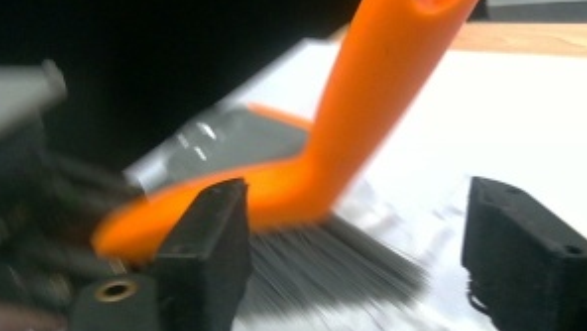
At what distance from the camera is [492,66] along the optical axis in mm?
410

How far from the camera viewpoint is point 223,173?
0.47 meters

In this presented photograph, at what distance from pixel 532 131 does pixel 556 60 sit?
0.337 ft

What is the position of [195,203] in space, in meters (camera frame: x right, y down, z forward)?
(-0.020, 0.008, 0.089)

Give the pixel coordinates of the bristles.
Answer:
[326,264]

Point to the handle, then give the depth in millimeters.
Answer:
[379, 68], 91 millimeters

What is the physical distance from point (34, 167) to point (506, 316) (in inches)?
7.45

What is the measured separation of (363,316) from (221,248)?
0.21m

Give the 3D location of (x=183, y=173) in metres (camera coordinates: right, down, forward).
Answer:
(-0.118, 0.009, 0.476)

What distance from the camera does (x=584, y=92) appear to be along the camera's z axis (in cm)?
32.8

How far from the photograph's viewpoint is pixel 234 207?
0.291 feet

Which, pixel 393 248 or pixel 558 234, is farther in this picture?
pixel 393 248

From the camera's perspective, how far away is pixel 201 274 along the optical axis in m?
0.07

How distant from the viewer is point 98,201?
0.684 feet

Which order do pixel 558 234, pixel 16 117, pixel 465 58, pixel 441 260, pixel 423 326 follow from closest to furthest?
pixel 558 234, pixel 16 117, pixel 423 326, pixel 441 260, pixel 465 58

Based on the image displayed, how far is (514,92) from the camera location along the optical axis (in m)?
0.36

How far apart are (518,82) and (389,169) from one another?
0.14m

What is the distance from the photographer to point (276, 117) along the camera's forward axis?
517 mm

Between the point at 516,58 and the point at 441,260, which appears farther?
the point at 516,58
